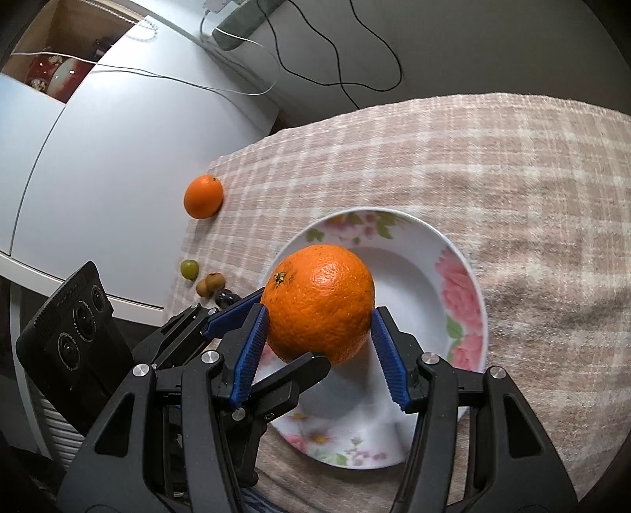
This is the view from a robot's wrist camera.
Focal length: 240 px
Question: Pixel 234,129 or the checked tablecloth @ 493,166, farther from camera? Tell me briefly.
Answer: pixel 234,129

Question: Does pixel 514,150 lie farther from the camera than the green grape @ 189,269?
Answer: nope

Question: Would pixel 394,356 be more than 8 inches from the camera in this shot?
Answer: nope

Question: How far is pixel 255,279 from where the picture was taken, in inches? Tell me briefly.
Answer: 10.4 inches.

Question: Could you work out the distance between the green grape @ 189,269 and the checked tablecloth @ 493,166, in inches? Tell me briefly.
Answer: About 16.2 inches, straight-line.

Question: Am I right that pixel 295,204 is closer to the camera than pixel 354,190, or not?
Answer: nope

Question: Distance of pixel 313,381 from the lens, in inches? Tell me briefly.
Answer: Roughly 4.0 inches.

